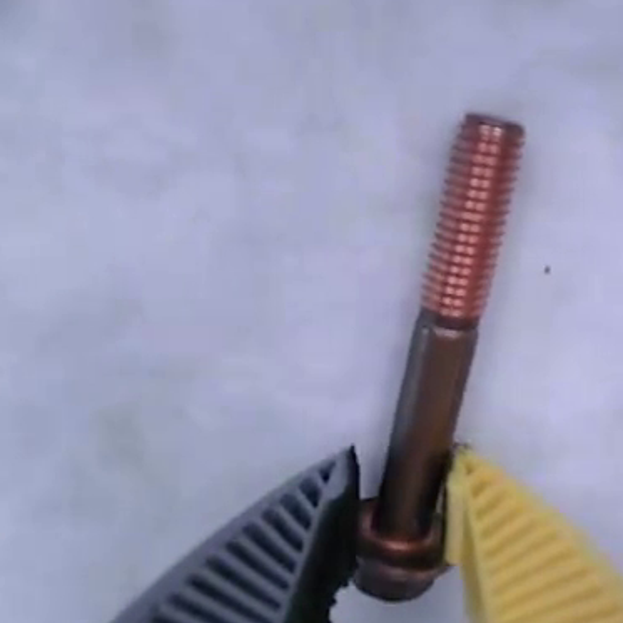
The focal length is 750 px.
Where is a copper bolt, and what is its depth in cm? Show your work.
Position in the image: (443, 336)
Edge pixels: (390, 599), (484, 116)
Apparent size = √((484 − 390)² + (599 − 116)²) = 492 px
Physical size ≈ 7.6 cm
Depth = focal length × physical size / apparent size = 750 × 7.6 / 492 = 11.6 cm
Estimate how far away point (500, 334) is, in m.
0.13
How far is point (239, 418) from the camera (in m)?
0.14
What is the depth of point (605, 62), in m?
0.11
